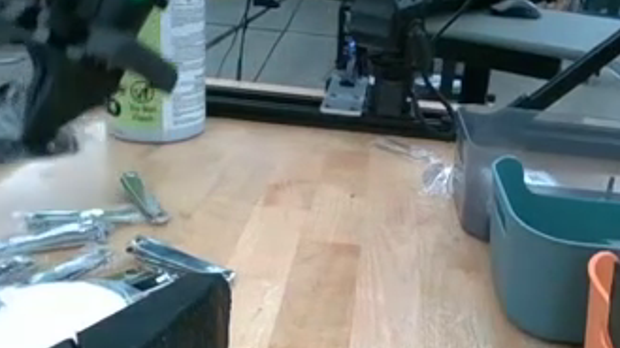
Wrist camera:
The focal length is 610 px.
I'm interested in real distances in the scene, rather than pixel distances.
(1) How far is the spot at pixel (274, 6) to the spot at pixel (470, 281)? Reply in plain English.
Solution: About 116.0 cm.
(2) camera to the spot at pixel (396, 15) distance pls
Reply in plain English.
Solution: I'd say 67.8 cm.
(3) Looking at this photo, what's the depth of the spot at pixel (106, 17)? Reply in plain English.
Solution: 41.2 cm or so.
